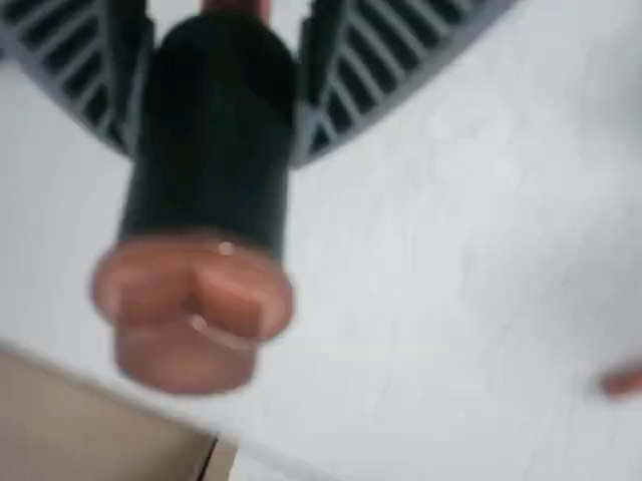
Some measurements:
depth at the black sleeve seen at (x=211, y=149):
81 mm
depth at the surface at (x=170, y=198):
76 mm
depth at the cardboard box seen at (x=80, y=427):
275 mm
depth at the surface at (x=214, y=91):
86 mm
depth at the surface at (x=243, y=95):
89 mm
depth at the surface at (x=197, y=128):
83 mm
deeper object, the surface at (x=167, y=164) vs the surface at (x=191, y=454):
the surface at (x=191, y=454)
